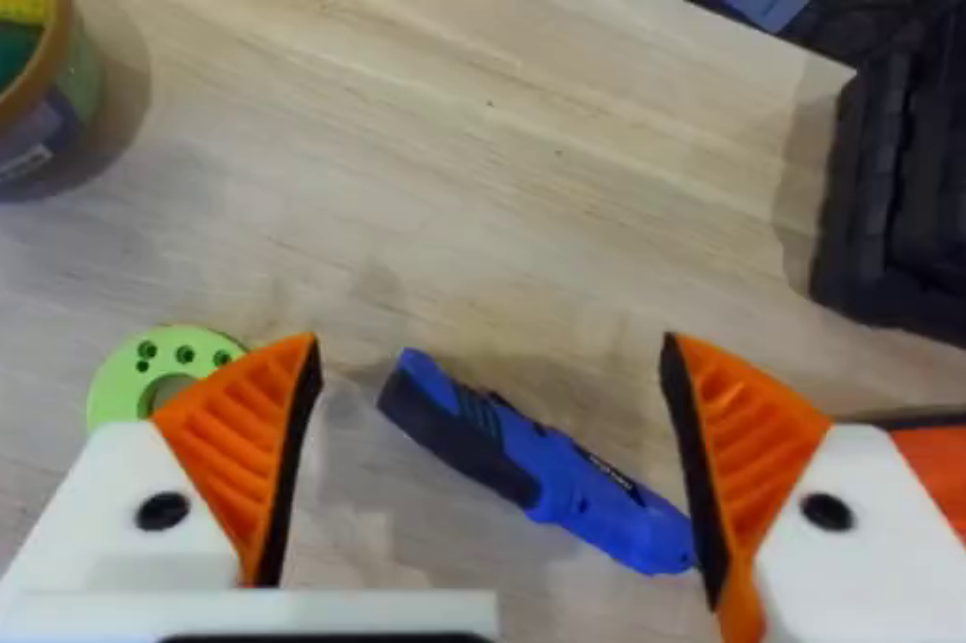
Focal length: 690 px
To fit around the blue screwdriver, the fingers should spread 45 mm.
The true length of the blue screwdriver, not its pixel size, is 200 mm.
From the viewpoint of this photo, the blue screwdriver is 363 mm away.
